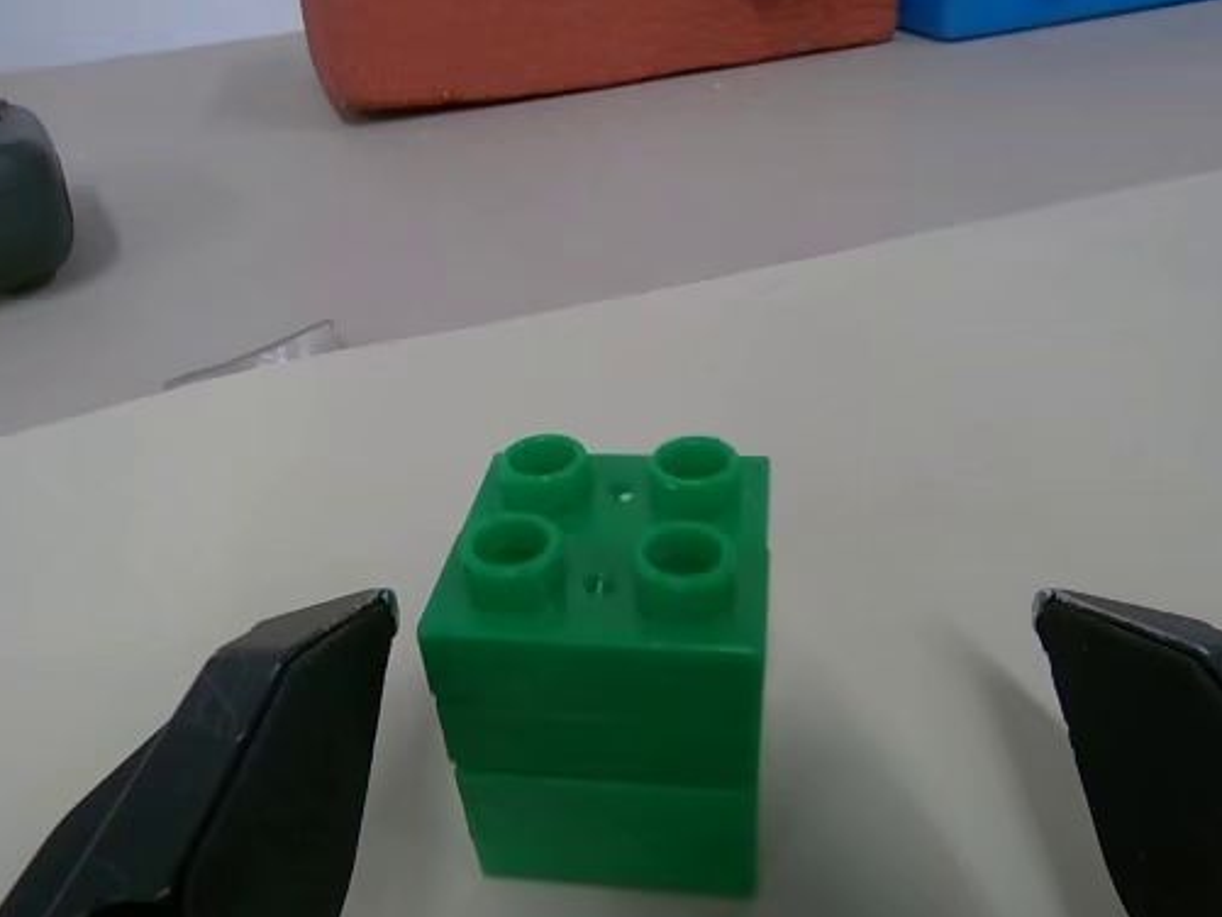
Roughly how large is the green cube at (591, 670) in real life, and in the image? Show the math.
Real size ~ 4.6 cm
Edges: (582, 882), (601, 455)
Size in the image = sqrt((601 - 582)**2 + (882 - 455)**2) = 427 px
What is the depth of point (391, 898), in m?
0.11
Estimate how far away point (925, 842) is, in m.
0.11
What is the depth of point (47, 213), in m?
0.25
